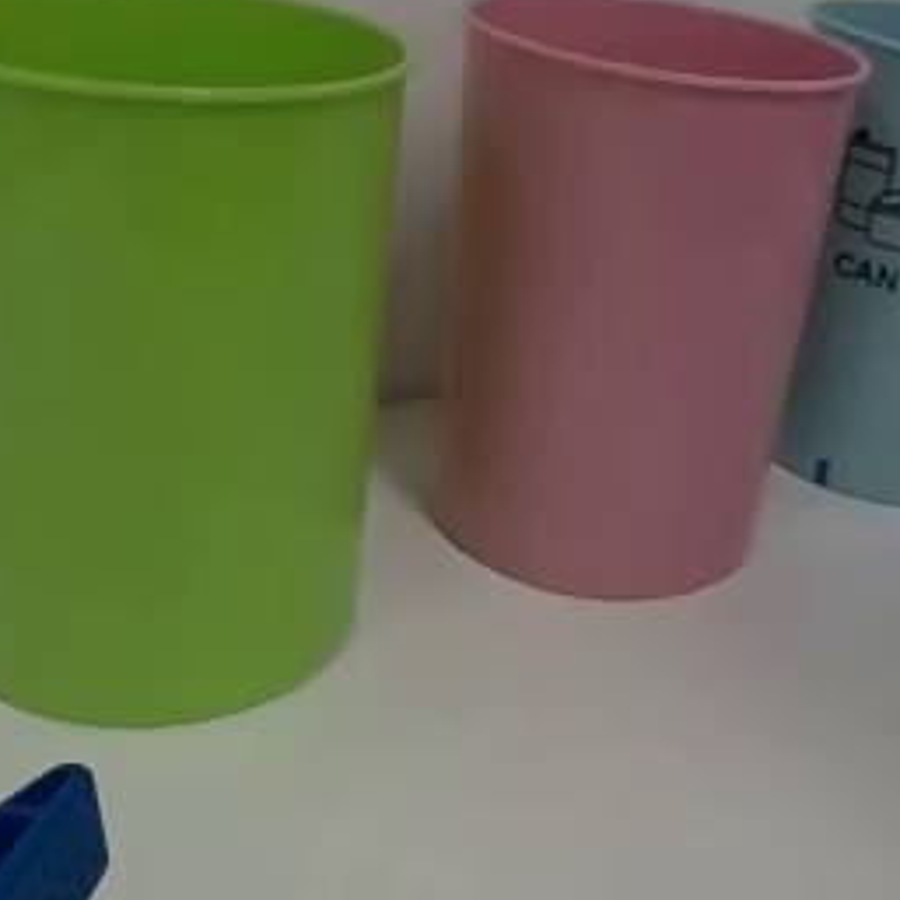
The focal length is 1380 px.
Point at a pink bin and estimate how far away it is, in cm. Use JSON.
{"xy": [639, 239], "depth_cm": 48.0}
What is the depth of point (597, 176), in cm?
47.1
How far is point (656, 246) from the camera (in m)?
0.481
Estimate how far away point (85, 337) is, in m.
0.386
